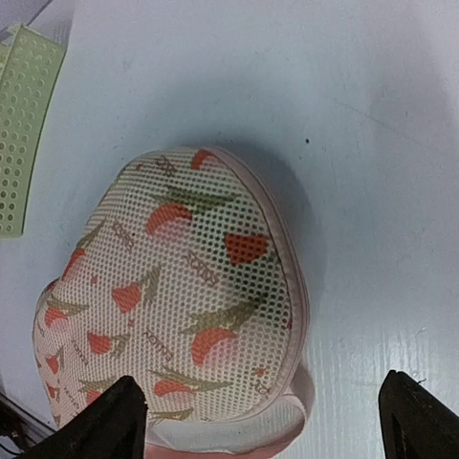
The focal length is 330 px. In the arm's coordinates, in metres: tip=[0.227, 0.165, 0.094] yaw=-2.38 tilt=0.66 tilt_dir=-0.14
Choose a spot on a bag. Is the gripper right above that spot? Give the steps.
Bag: pixel (180, 294)
Going straight down, the gripper lands at: (340, 322)
Error right in the image: about -0.068 m
Error up in the image: about 0.022 m
Image right, in the arm's axes = (cos(yaw), sin(yaw)) = (cos(-2.38), sin(-2.38)) = (-0.724, -0.690)
Image up, in the arm's axes = (-sin(yaw), cos(yaw)) = (0.690, -0.724)
Move = error right * image right + error up * image up = -0.068 * (-0.724, -0.690) + 0.022 * (0.690, -0.724) = (0.064, 0.031) m
Goal = tip + move = (0.227, 0.165) + (0.064, 0.031) = (0.291, 0.196) m
Distance to move = sqrt(0.064^2 + 0.031^2) = 0.071 m
Lined up (within 0.02 m)? 0.071 >= 0.02, so no
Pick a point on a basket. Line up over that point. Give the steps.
Basket: pixel (14, 78)
Going straight down, the gripper lands at: (340, 322)
Error right in the image: about -0.348 m
Error up in the image: about 0.249 m
Image right, in the arm's axes = (cos(yaw), sin(yaw)) = (cos(-2.38), sin(-2.38)) = (-0.724, -0.690)
Image up, in the arm's axes = (-sin(yaw), cos(yaw)) = (0.690, -0.724)
Move = error right * image right + error up * image up = -0.348 * (-0.724, -0.690) + 0.249 * (0.690, -0.724) = (0.424, 0.060) m
Goal = tip + move = (0.227, 0.165) + (0.424, 0.060) = (0.651, 0.225) m
Distance to move = sqrt(0.424^2 + 0.060^2) = 0.428 m
Already lined up (within 0.02 m)? 0.428 >= 0.02, so no
